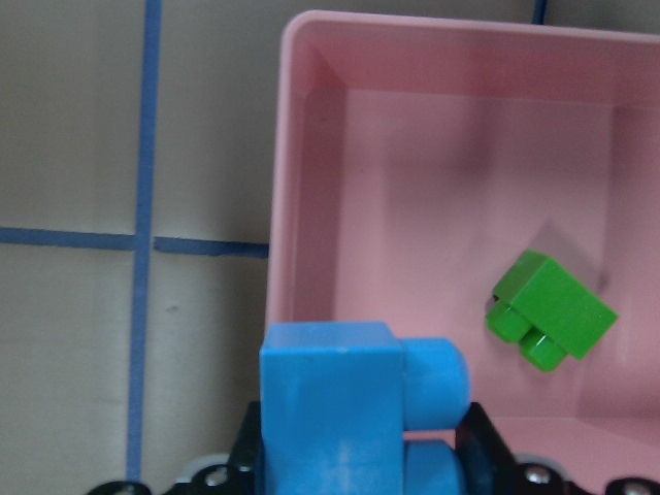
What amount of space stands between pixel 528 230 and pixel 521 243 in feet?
0.03

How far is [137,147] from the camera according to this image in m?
0.30

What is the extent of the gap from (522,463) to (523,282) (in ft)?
0.67

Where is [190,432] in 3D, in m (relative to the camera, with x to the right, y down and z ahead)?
(-0.098, 0.126, 0.330)

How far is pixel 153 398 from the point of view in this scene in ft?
1.07

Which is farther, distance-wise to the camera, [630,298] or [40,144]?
[630,298]

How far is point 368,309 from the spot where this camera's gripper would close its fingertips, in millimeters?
165

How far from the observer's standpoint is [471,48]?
0.23m

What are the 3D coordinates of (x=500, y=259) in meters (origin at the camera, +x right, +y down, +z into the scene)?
(0.115, 0.007, 0.327)

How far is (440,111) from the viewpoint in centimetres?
31.2

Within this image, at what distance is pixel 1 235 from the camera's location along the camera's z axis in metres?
0.31

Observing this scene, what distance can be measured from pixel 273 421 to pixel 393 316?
8.22 inches

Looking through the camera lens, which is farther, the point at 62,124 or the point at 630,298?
the point at 630,298

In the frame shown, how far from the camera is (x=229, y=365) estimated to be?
326mm

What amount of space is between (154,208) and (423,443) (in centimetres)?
23.8

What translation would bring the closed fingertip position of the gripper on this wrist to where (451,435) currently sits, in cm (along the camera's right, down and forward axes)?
(2.7, 0.4, -0.3)

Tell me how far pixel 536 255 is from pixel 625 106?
119mm

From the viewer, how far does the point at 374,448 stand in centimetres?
12.7

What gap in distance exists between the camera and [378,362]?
12.5 cm

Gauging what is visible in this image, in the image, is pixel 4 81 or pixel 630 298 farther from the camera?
pixel 630 298

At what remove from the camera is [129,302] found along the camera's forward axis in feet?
1.04

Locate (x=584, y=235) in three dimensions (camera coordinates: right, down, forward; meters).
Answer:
(0.173, -0.010, 0.328)

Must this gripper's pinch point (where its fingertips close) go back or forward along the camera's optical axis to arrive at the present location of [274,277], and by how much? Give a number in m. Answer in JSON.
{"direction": "forward", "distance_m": 0.056}

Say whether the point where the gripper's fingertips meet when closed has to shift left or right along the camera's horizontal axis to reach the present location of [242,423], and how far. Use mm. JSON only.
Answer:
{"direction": "left", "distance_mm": 38}

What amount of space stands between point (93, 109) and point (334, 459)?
0.892ft
